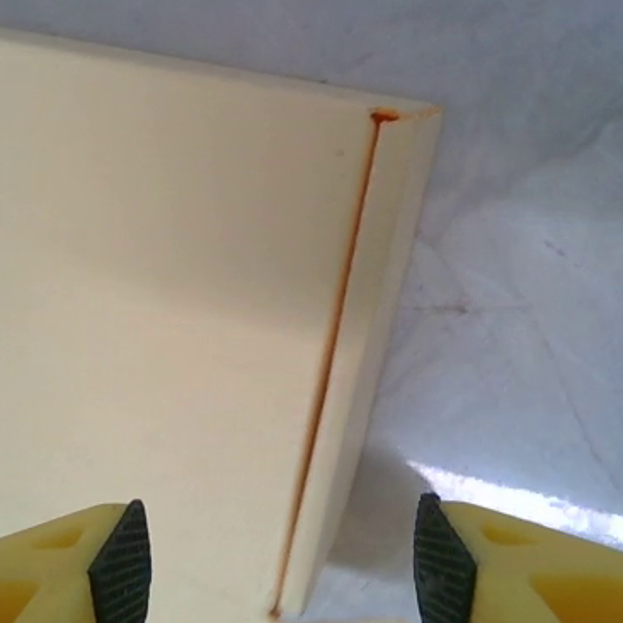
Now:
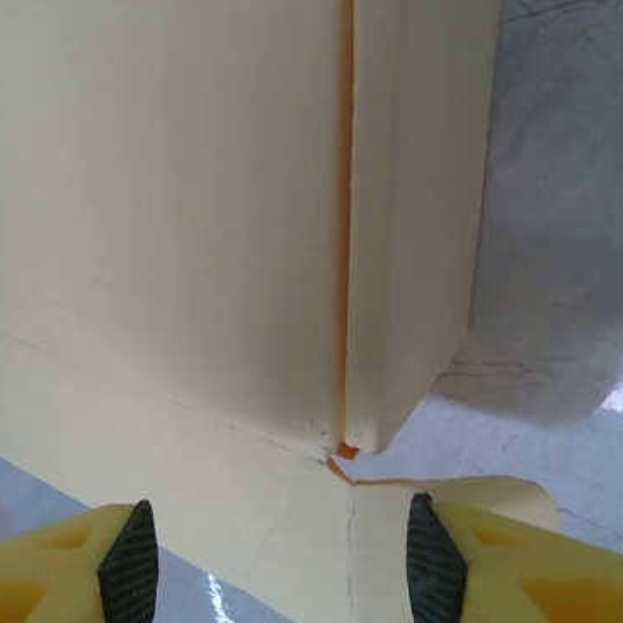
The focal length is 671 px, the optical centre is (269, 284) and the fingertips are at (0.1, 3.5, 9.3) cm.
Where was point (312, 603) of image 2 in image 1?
out of view
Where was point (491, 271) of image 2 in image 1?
[367, 468]
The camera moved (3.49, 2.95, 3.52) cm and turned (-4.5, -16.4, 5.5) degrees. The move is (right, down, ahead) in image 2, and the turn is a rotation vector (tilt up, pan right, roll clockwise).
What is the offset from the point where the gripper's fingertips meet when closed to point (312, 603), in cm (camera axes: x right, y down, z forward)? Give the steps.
Same point in image 1: out of view, so can't triangulate
Estimated depth ≈ 11.4 cm
Right of the camera = (x − centre x) × depth ÷ focal length = (312 − 269) × 11.4 ÷ 671 = 0.7 cm
Down from the camera = (y − centre y) × depth ÷ focal length = (603 − 284) × 11.4 ÷ 671 = 5.4 cm
From the fingertips = (right, down, depth) − fingertips = (0.7, 5.4, 11.4) − (0.1, 3.5, 9.3) = (0.6, 1.9, 2.1) cm
Between the fingers? no
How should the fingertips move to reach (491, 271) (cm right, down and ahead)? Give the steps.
Same point in image 1: (367, 468)
Lens distortion: small
Corrected for the turn = (367, 468) rotated by (4.5, 16.4, -5.5) degrees = (590, 406)
Parallax in y = 406 − 271 = 135 px
Pixels from centre = 406 − 284 = 122 px
Depth = (focal length × move down − pixels from centre × move ahead) ÷ parallax = (671 × 2.95 − 122 × 3.52) ÷ 135 = (1979.45 − 429.44) ÷ 135 = 1550.01 ÷ 135 = 11.5 cm
Right of the camera = (x − centre x) × depth ÷ focal length = (491 − 269) × 11.5 ÷ 671 = 3.8 cm
Down from the camera = (y − centre y) × depth ÷ focal length = (271 − 284) × 11.5 ÷ 671 = -0.2 cm
From the fingertips = (right, down, depth) − fingertips = (3.8, -0.2, 11.5) − (0.1, 3.5, 9.3) = (3.7, -3.7, 2.2) cm
Between the fingers? no
